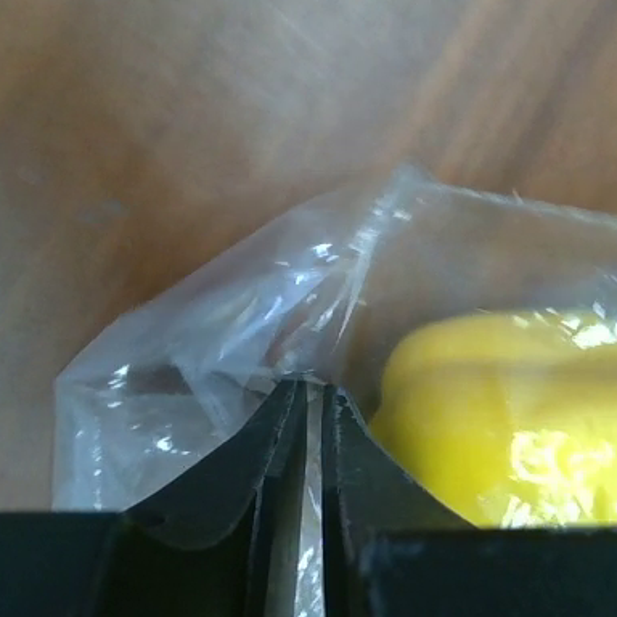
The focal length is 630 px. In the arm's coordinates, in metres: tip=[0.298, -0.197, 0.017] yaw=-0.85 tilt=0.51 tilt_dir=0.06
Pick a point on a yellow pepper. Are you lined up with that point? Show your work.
Yellow pepper: at (534, 420)
Where the gripper would land: (309, 385)
Gap right in the image: about 0.038 m
Gap up in the image: about 0.008 m (as if seen from straight overhead; perspective puts the point's pixel below the landing spot)
Image right, in the arm's axes = (cos(yaw), sin(yaw)) = (cos(-0.85), sin(-0.85)) = (0.660, -0.751)
Image up, in the arm's axes = (-sin(yaw), cos(yaw)) = (0.751, 0.660)
Move = gap right * image right + gap up * image up = 0.038 * (0.660, -0.751) + 0.008 * (0.751, 0.660) = (0.031, -0.023) m
Target = tip + move = (0.298, -0.197) + (0.031, -0.023) = (0.329, -0.220) m
Length of the move = sqrt(0.031^2 + (-0.023)^2) = 0.039 m
Lined up (within 0.02 m)? 0.039 >= 0.02, so no
